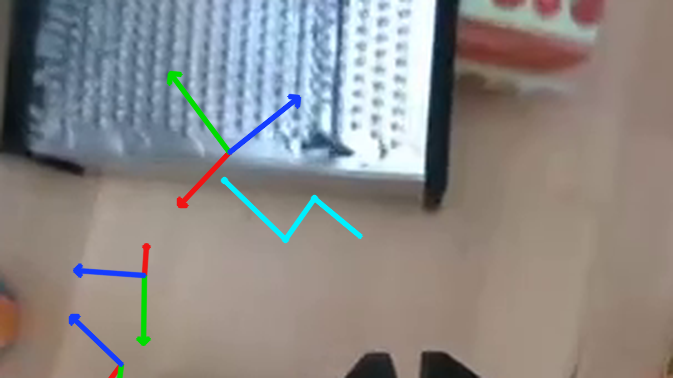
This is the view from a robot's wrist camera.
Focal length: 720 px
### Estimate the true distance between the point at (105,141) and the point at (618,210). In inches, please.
9.1in

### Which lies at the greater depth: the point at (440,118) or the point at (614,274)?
The point at (614,274)

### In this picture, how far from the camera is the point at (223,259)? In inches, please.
13.4in

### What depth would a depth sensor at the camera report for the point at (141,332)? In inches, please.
13.3in

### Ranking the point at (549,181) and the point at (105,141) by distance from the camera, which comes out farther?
The point at (549,181)

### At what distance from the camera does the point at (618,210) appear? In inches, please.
13.2in

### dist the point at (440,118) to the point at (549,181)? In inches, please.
3.9in

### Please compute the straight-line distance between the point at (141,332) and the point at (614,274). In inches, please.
8.8in

